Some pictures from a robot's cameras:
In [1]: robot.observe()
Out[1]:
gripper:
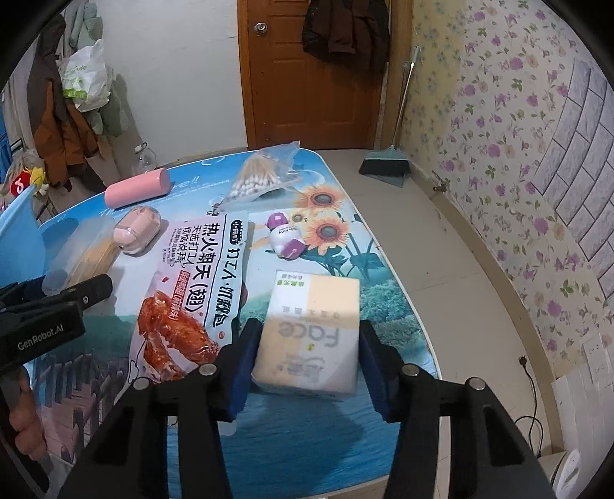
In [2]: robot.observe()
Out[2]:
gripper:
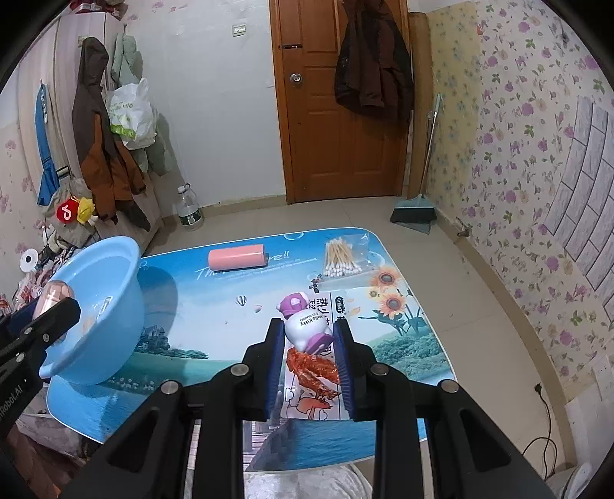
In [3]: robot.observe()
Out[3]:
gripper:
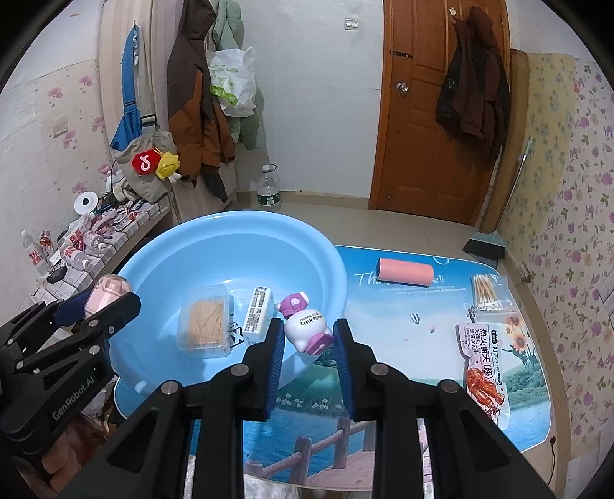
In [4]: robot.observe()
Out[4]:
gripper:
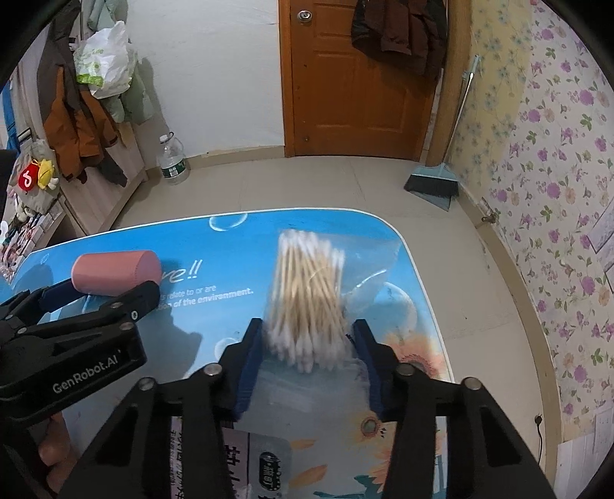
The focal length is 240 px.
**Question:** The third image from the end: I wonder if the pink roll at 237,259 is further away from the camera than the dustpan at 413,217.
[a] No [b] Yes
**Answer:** [a]

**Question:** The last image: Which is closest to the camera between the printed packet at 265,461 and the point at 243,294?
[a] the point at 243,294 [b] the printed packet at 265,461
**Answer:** [b]

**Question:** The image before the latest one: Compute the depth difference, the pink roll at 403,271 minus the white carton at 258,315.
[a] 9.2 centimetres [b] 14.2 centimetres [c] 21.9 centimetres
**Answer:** [a]

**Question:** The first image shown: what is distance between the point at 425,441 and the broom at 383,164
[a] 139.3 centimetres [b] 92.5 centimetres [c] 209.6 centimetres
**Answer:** [a]

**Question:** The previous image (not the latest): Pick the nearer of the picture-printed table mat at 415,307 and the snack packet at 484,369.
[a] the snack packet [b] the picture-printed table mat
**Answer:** [a]

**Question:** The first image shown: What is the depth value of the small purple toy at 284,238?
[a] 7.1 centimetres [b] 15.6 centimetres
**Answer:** [b]

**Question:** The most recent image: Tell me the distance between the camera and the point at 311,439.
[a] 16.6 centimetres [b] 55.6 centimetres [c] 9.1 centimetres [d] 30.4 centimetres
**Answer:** [c]

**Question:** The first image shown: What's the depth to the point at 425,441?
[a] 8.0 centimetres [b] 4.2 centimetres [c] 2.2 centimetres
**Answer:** [b]

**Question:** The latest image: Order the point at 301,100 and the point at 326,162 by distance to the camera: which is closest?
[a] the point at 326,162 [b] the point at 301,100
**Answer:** [b]

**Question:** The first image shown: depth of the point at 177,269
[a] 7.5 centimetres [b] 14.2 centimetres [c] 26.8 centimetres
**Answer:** [b]

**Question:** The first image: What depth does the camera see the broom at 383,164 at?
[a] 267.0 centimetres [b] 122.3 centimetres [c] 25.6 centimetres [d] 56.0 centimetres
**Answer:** [b]

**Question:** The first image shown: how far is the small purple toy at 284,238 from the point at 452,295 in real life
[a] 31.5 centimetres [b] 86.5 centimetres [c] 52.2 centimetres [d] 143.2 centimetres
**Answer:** [b]

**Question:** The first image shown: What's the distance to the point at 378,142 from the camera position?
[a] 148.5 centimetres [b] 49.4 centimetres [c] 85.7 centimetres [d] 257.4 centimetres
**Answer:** [a]

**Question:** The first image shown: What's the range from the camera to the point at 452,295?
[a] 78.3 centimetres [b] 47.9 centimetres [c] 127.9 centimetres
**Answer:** [a]

